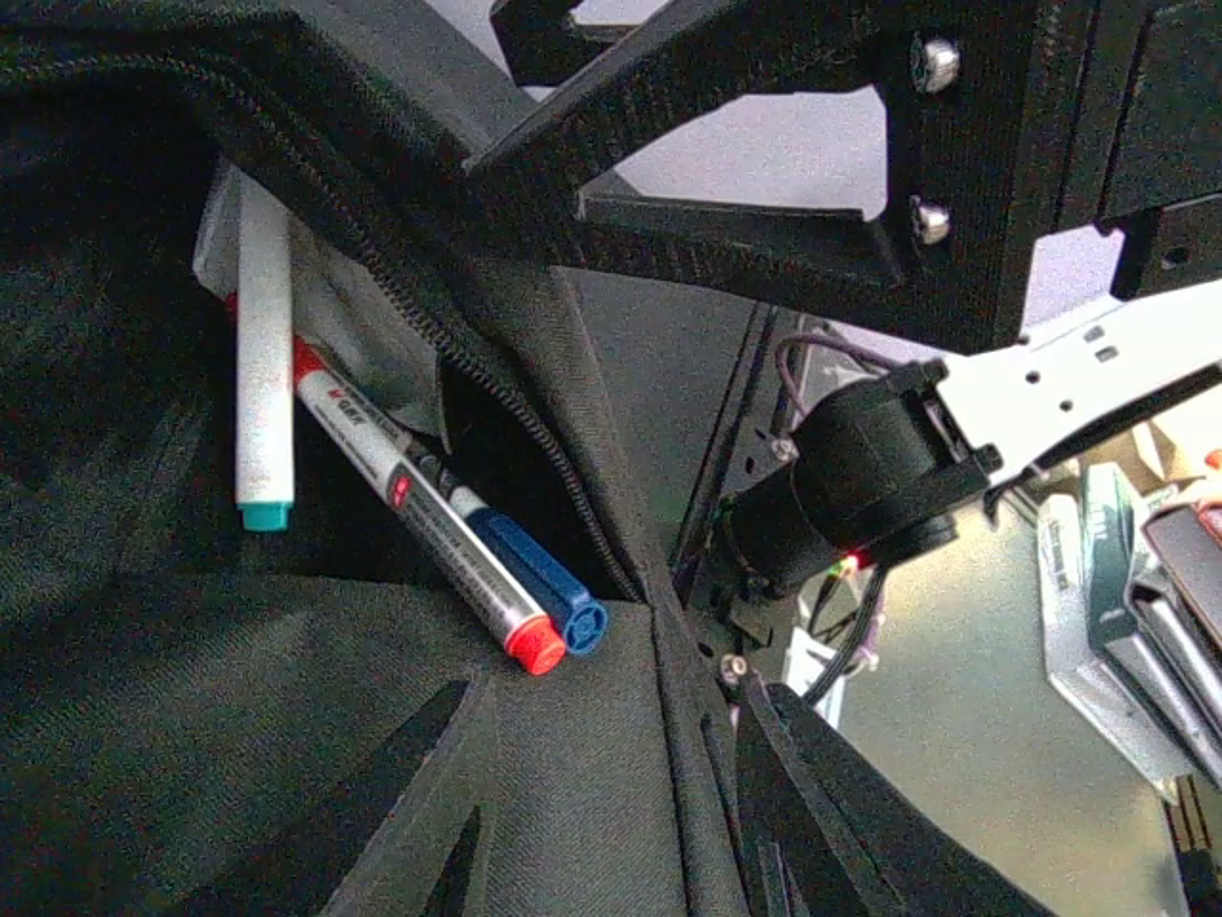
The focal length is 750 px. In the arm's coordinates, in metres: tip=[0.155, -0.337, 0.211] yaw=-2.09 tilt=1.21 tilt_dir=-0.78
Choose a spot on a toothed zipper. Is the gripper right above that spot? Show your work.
Toothed zipper: at (90, 65)
Going straight down, the gripper lands: below the picture
Gap right in the picture ≈ -0.093 m
Gap up in the picture ≈ 0.080 m
Picture right, in the arm's axes = (cos(yaw), sin(yaw)) = (cos(-2.09), sin(-2.09)) = (-0.496, -0.868)
Picture up, in the arm's axes = (-sin(yaw), cos(yaw)) = (0.868, -0.496)
Move = gap right × picture right + gap up × picture up = -0.093 × (-0.496, -0.868) + 0.080 × (0.868, -0.496) = (0.116, 0.041) m
Goal = tip + move = (0.155, -0.337) + (0.116, 0.041) = (0.271, -0.296) m
Length of the move = √(0.116² + 0.041²) = 0.123 m
Lined up (within 0.02 m)? 0.123 ≥ 0.02, so no
